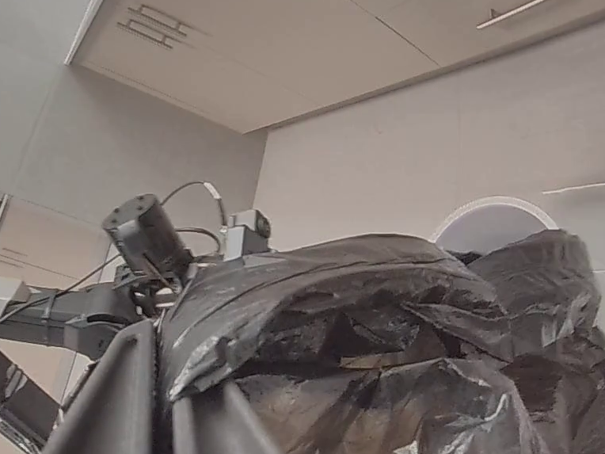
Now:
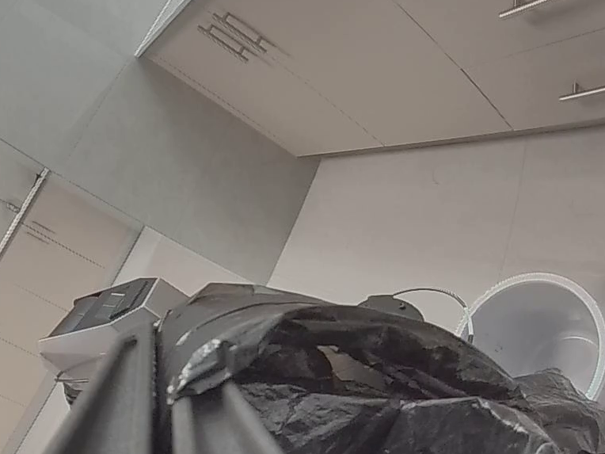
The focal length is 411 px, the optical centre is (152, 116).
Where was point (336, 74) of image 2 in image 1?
[259, 45]
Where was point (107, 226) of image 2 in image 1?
[78, 239]
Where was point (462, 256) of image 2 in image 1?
[416, 197]
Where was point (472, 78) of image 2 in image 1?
[389, 23]
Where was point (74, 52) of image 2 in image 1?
[6, 71]
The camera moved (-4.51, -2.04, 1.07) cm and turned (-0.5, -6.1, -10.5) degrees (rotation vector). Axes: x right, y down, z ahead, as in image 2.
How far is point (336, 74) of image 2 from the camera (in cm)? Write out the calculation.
Same point in image 1: (259, 45)
Lens distortion: too large to triangulate
Estimated depth: about 88.2 cm
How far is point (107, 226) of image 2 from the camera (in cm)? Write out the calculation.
Same point in image 1: (78, 239)
Lens distortion: small
Without the rotation = (78, 239) rotated by (0.5, 6.1, 10.5) degrees = (102, 222)
Shift in x = 102 - 107 = -5 px, too small to triangulate
Estimated depth: about 269.9 cm
